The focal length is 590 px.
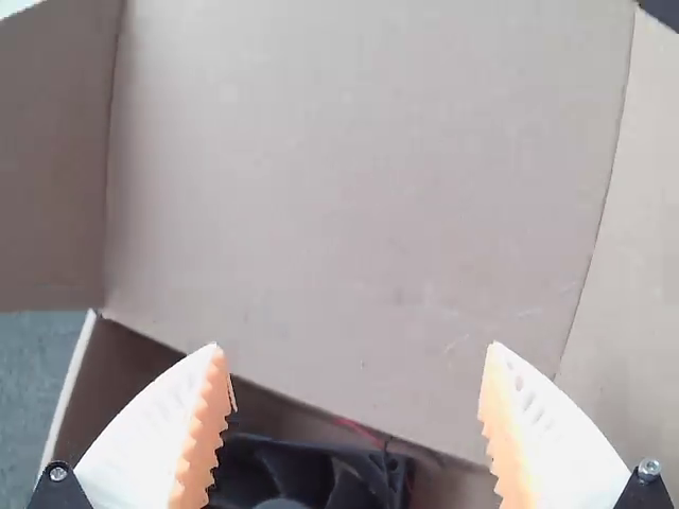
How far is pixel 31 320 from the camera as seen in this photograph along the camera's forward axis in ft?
1.092

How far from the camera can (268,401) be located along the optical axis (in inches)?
10.81

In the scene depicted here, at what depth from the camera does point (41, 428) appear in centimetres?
30.4

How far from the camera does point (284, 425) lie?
0.269 m

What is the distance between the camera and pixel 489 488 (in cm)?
23.7

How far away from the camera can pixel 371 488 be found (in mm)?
248

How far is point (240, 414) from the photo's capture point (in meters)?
0.276
